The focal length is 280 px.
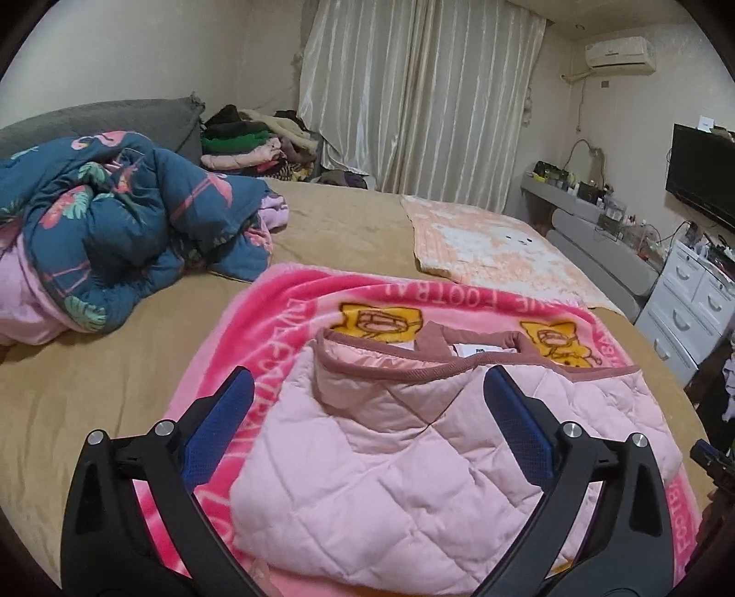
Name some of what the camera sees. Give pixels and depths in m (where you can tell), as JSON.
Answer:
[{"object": "pale pink quilted jacket", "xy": [413, 468], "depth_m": 0.204}, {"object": "tan bed", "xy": [115, 368]}, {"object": "peach towel", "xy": [486, 248], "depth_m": 0.978}, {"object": "crumpled blue flamingo duvet", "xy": [115, 221]}, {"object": "bright pink cartoon blanket", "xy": [275, 304], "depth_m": 0.525}]

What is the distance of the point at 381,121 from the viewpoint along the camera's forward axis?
2149mm

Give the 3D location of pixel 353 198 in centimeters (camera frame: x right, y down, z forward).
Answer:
(-6.4, -46.2, 133.6)

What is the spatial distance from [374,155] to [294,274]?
2135 millimetres

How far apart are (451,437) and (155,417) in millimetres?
397

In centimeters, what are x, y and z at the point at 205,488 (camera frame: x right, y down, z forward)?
(-17.8, 21.6, 21.7)

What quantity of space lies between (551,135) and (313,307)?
9.922 feet

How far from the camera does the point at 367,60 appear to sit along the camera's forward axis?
73.65 inches

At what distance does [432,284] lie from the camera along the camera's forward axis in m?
0.61

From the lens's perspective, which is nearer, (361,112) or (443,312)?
(443,312)

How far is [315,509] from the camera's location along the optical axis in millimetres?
169

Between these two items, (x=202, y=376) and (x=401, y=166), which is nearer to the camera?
(x=202, y=376)

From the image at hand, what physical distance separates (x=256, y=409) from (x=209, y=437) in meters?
0.30

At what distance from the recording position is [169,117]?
1.14 metres

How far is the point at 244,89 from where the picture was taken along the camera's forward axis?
200.5 cm

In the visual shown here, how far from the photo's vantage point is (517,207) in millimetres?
2553

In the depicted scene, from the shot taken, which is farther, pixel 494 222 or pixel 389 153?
pixel 389 153

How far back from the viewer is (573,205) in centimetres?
167.0
